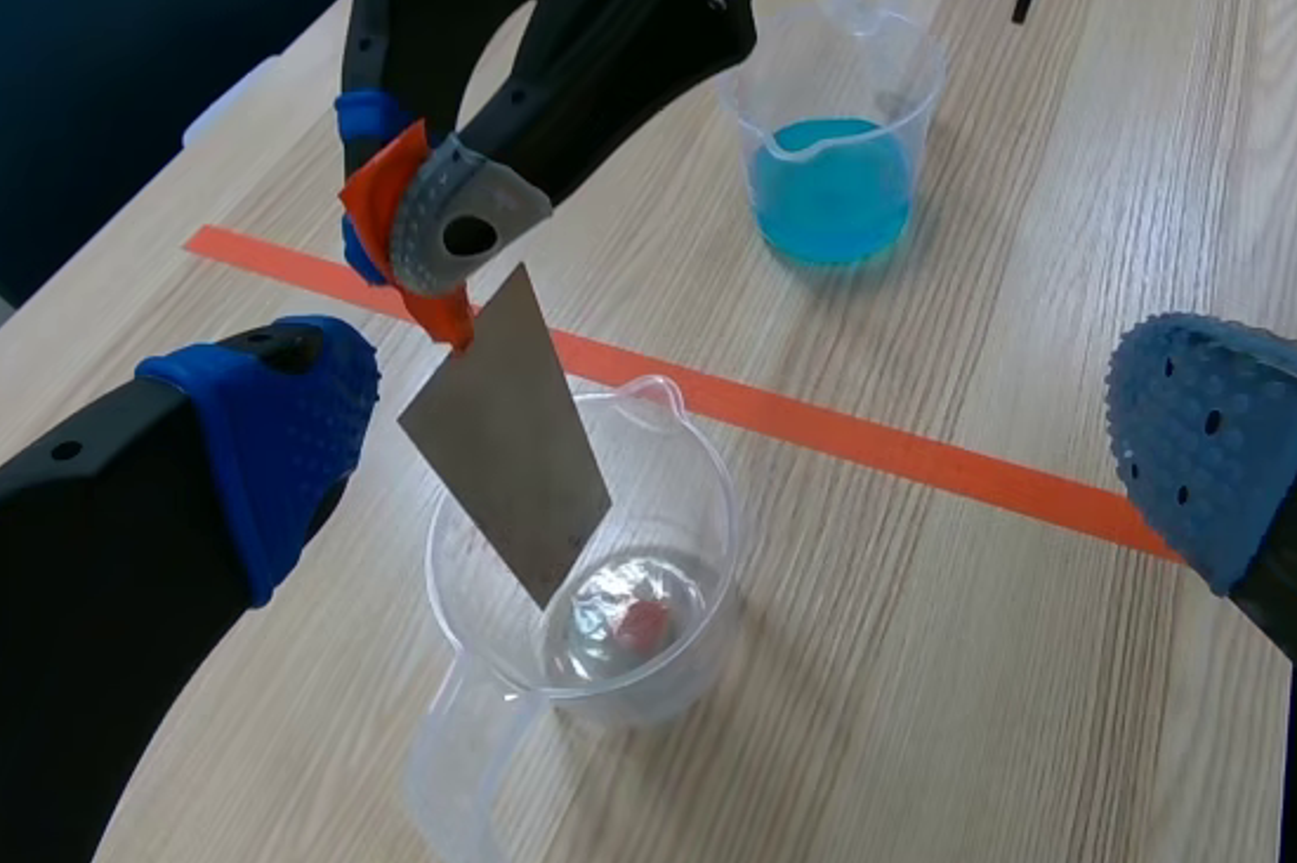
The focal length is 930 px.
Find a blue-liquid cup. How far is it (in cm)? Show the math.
Position in the image: (833, 100)
Opposite edges: (813, 6), (880, 249)
Apparent span = sqrt((880 - 813)**2 + (249 - 6)**2) = 252 px
Actual span ~ 11.4 cm
Depth = focal length * actual span / apparent span = 930 * 11.4 / 252 = 42.1 cm
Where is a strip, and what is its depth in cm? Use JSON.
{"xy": [1048, 498], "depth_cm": 34.3}
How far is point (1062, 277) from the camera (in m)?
0.41
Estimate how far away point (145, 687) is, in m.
0.08
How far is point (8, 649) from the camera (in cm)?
6.6
